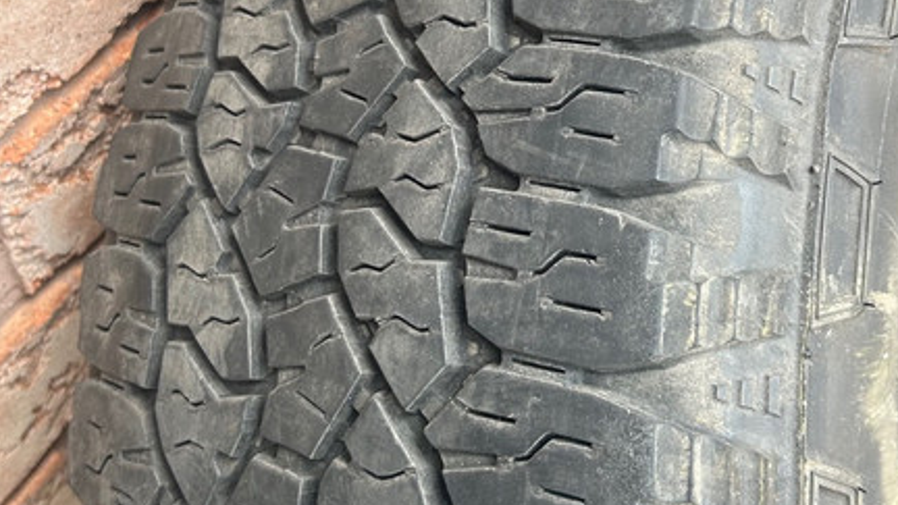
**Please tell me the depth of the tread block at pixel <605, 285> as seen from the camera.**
60.5 centimetres

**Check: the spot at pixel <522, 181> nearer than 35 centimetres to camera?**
no

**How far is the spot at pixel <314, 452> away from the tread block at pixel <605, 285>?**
10.8 centimetres

